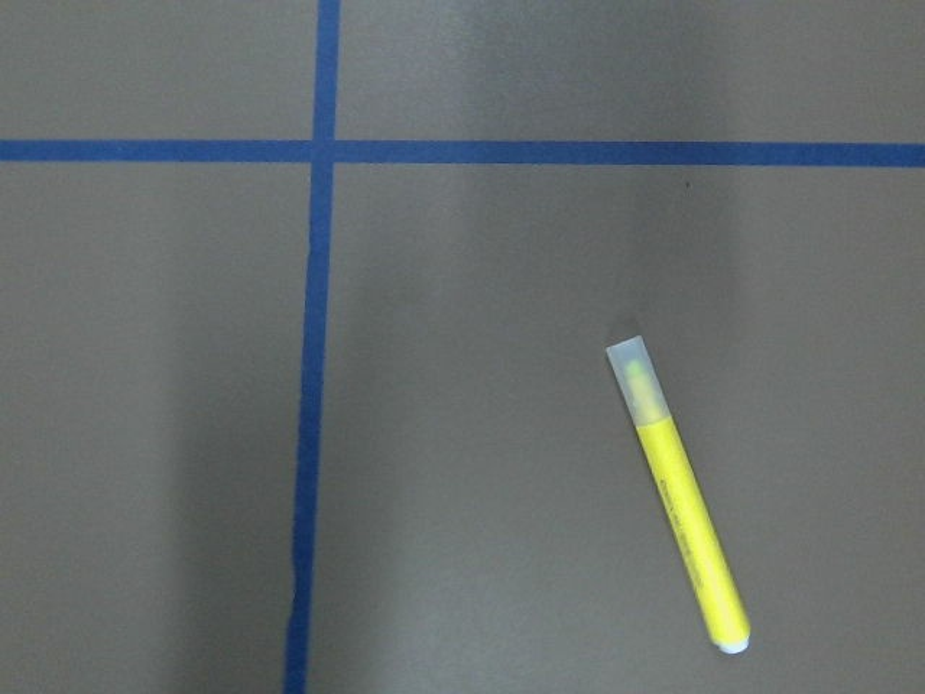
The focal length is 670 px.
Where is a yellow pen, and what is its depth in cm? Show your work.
Location: (681, 502)
Opposite edges: (624, 342), (738, 653)
Span in the image = √((738 − 624)² + (653 − 342)²) = 331 px
Actual span ≈ 13.7 cm
Distance from the camera = focal length × actual span ÷ span in the image = 670 × 13.7 ÷ 331 = 27.7 cm
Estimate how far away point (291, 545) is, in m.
0.296
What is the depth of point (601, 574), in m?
0.289
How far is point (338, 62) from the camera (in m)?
0.299
